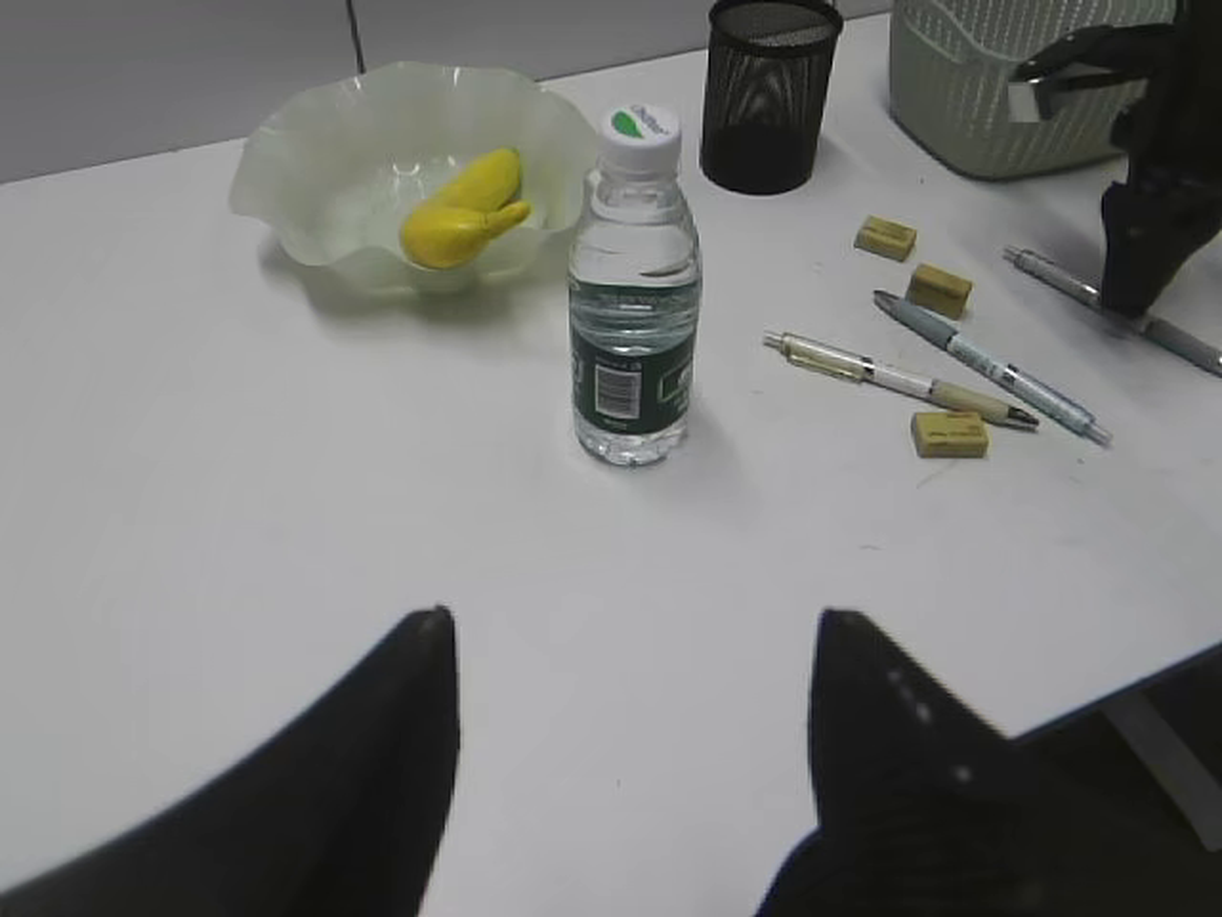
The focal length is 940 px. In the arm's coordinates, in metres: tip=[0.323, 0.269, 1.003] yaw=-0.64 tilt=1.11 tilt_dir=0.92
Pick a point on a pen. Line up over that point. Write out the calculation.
Pen: pixel (804, 352)
Spot straight below the gripper: below the image
Offset right in the image ≈ 0.107 m
Offset up in the image ≈ 0.319 m
Image right, in the arm's axes = (cos(yaw), sin(yaw)) = (cos(-0.64), sin(-0.64)) = (0.802, -0.597)
Image up, in the arm's axes = (-sin(yaw), cos(yaw)) = (0.597, 0.802)
Move = offset right · image right + offset up · image up = 0.107 · (0.802, -0.597) + 0.319 · (0.597, 0.802) = (0.276, 0.192) m
New position = tip + move = (0.323, 0.269) + (0.276, 0.192) = (0.599, 0.461) m
Distance to move = √(0.276² + 0.192²) = 0.336 m
Lined up before the move (within 0.02 m)? 0.336 ≥ 0.02, so no
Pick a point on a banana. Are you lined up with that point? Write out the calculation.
Banana: pixel (443, 237)
Spot straight below the gripper: below the image
Offset right in the image ≈ -0.086 m
Offset up in the image ≈ 0.333 m
Image right, in the arm's axes = (cos(yaw), sin(yaw)) = (cos(-0.64), sin(-0.64)) = (0.802, -0.597)
Image up, in the arm's axes = (-sin(yaw), cos(yaw)) = (0.597, 0.802)
Move = offset right · image right + offset up · image up = -0.086 · (0.802, -0.597) + 0.333 · (0.597, 0.802) = (0.130, 0.318) m
New position = tip + move = (0.323, 0.269) + (0.130, 0.318) = (0.453, 0.587) m
Distance to move = √(0.130² + 0.318²) = 0.344 m
Lined up (within 0.02 m)? 0.344 ≥ 0.02, so no
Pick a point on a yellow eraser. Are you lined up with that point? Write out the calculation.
Yellow eraser: pixel (940, 434)
Spot straight below the gripper: below the image
Offset right in the image ≈ 0.165 m
Offset up in the image ≈ 0.257 m
Image right, in the arm's axes = (cos(yaw), sin(yaw)) = (cos(-0.64), sin(-0.64)) = (0.802, -0.597)
Image up, in the arm's axes = (-sin(yaw), cos(yaw)) = (0.597, 0.802)
Move = offset right · image right + offset up · image up = 0.165 · (0.802, -0.597) + 0.257 · (0.597, 0.802) = (0.286, 0.108) m
New position = tip + move = (0.323, 0.269) + (0.286, 0.108) = (0.609, 0.377) m
Distance to move = √(0.286² + 0.108²) = 0.306 m
Lined up (within 0.02 m)? 0.306 ≥ 0.02, so no
